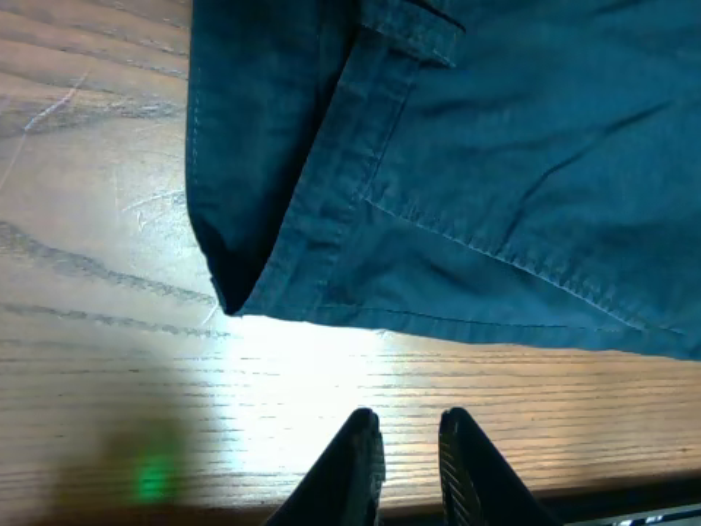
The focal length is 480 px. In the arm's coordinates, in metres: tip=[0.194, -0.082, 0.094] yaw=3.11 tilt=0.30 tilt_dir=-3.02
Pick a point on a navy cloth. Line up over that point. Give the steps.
Navy cloth: pixel (532, 173)
Where the gripper would land: (338, 265)
Gap right in the image ≈ 0.079 m
Gap up in the image ≈ 0.028 m
Image right, in the arm's axes = (cos(yaw), sin(yaw)) = (cos(3.11), sin(3.11)) = (-1.000, 0.032)
Image up, in the arm's axes = (-sin(yaw), cos(yaw)) = (-0.032, -1.000)
Move = gap right × image right + gap up × image up = 0.079 × (-1.000, 0.032) + 0.028 × (-0.032, -1.000) = (-0.080, -0.025) m
Goal = tip + move = (0.194, -0.082) + (-0.080, -0.025) = (0.114, -0.107) m
Distance to move = √((-0.080)² + (-0.025)²) = 0.084 m
Lined up before moving (within 0.02 m)? 0.084 ≥ 0.02, so no
